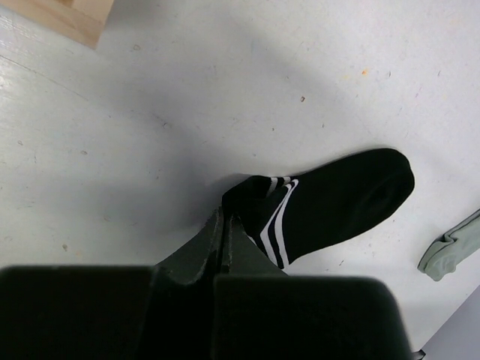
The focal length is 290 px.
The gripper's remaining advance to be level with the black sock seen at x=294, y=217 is 26 mm.
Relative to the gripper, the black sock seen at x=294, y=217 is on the right.
